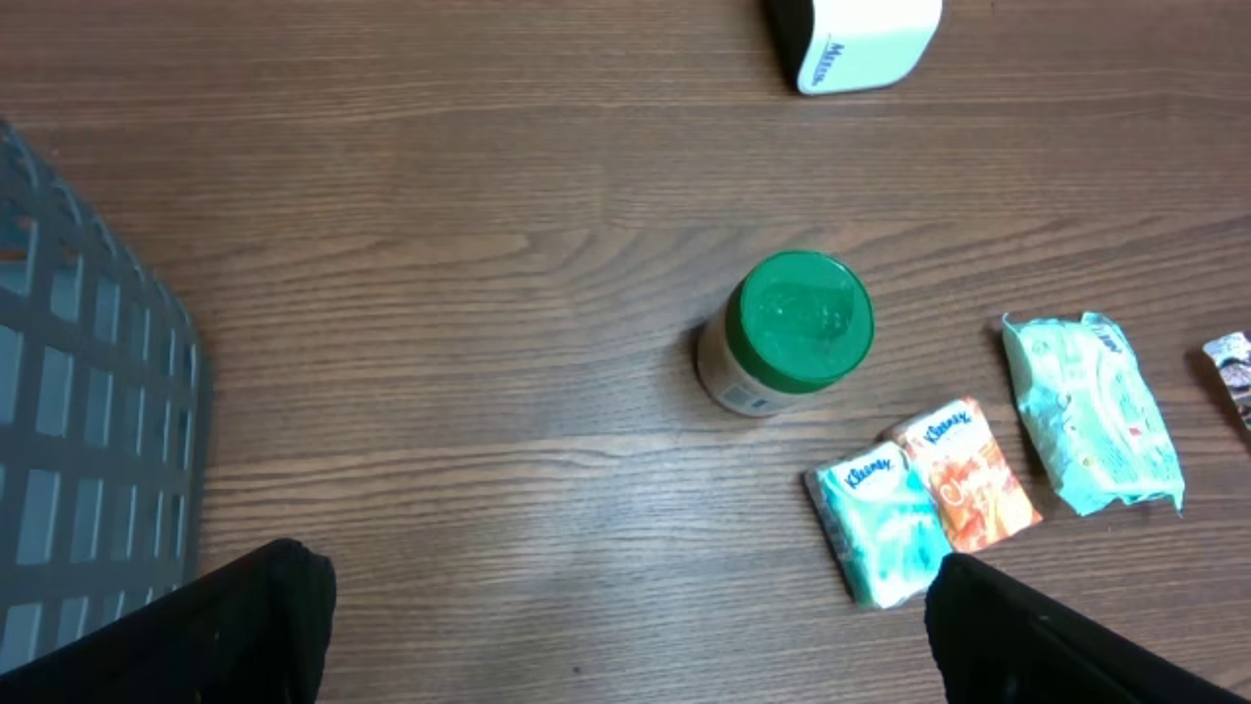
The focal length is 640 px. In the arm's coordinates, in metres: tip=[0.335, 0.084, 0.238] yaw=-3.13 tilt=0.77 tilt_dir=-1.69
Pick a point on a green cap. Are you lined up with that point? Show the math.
Green cap: at (802, 306)
Going straight down, the gripper lands at: (562, 559)
Offset right in the image ≈ 0.102 m
Offset up in the image ≈ 0.114 m
Image right, in the arm's axes = (cos(yaw), sin(yaw)) = (cos(-3.13), sin(-3.13)) = (-1.000, -0.012)
Image up, in the arm's axes = (-sin(yaw), cos(yaw)) = (0.012, -1.000)
Move = offset right · image right + offset up · image up = 0.102 · (-1.000, -0.012) + 0.114 · (0.012, -1.000) = (-0.101, -0.115) m
Target = tip + move = (0.335, 0.084) + (-0.101, -0.115) = (0.234, -0.031) m
Distance to move = √((-0.101)² + (-0.115)²) = 0.153 m
Lined up (within 0.02 m)? 0.153 ≥ 0.02, so no
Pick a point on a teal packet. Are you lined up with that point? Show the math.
Teal packet: at (870, 497)
Going straight down, the gripper lands at: (562, 559)
Offset right in the image ≈ 0.156 m
Offset up in the image ≈ 0.032 m
Image right, in the arm's axes = (cos(yaw), sin(yaw)) = (cos(-3.13), sin(-3.13)) = (-1.000, -0.012)
Image up, in the arm's axes = (-sin(yaw), cos(yaw)) = (0.012, -1.000)
Move = offset right · image right + offset up · image up = 0.156 · (-1.000, -0.012) + 0.032 · (0.012, -1.000) = (-0.156, -0.034) m
Target = tip + move = (0.335, 0.084) + (-0.156, -0.034) = (0.179, 0.050) m
Distance to move = √((-0.156)² + (-0.034)²) = 0.160 m
Lined up (within 0.02 m)? 0.160 ≥ 0.02, so no
